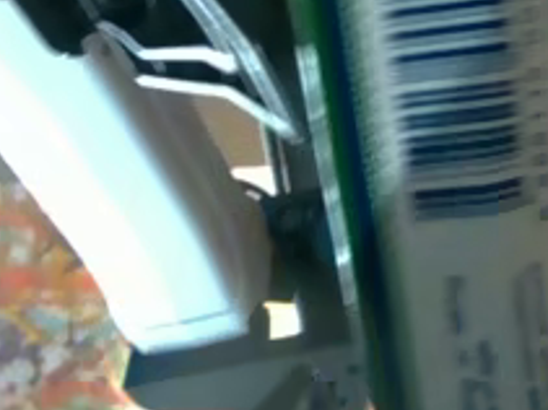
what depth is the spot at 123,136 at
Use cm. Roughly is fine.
30 cm

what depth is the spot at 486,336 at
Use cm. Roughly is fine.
7 cm

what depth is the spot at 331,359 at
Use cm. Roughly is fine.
35 cm

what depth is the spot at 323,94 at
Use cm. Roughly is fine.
6 cm

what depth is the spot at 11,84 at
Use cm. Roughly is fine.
28 cm

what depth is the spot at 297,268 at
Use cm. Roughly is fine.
40 cm

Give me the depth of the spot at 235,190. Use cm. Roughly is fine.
35 cm

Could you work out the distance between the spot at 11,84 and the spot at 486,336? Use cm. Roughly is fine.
24 cm

